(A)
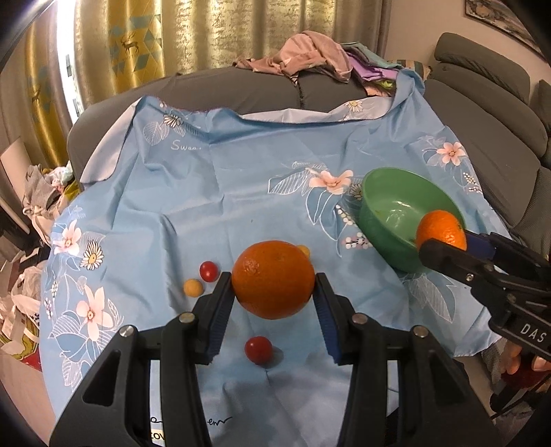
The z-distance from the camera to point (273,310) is 3.9 inches.
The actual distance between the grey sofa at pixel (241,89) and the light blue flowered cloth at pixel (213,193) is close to 14.8 inches.
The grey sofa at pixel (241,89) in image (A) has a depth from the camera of 20.4 inches.
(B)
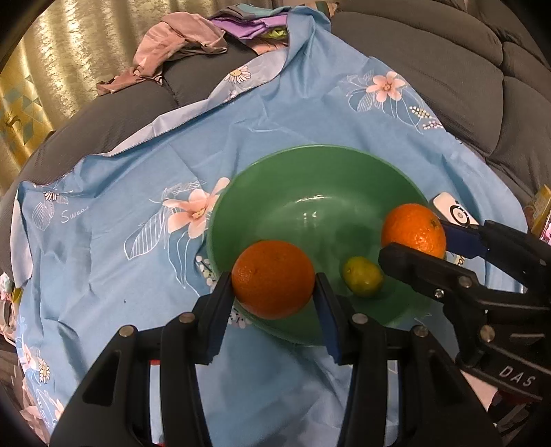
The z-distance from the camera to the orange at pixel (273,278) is 3.9 inches.
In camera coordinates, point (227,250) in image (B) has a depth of 7.7 inches.
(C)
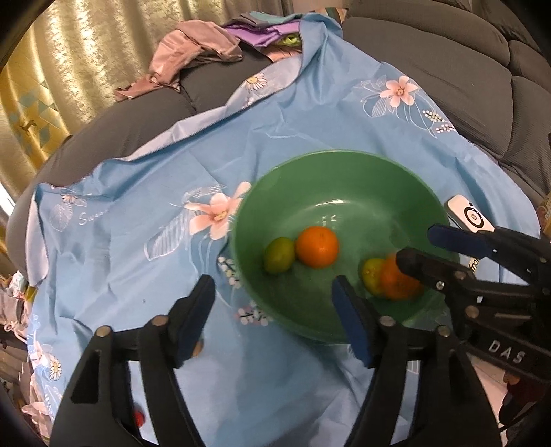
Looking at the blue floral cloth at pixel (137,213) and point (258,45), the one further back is point (258,45).
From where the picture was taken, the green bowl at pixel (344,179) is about 9.9 inches away.
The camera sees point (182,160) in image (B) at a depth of 14.4 inches.
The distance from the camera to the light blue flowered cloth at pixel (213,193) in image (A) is 14.0 inches.
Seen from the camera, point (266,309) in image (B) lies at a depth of 3.9 inches.
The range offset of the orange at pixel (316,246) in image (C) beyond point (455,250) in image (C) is 3.7 inches.
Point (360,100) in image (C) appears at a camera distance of 18.5 inches.
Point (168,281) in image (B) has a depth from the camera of 9.1 inches.
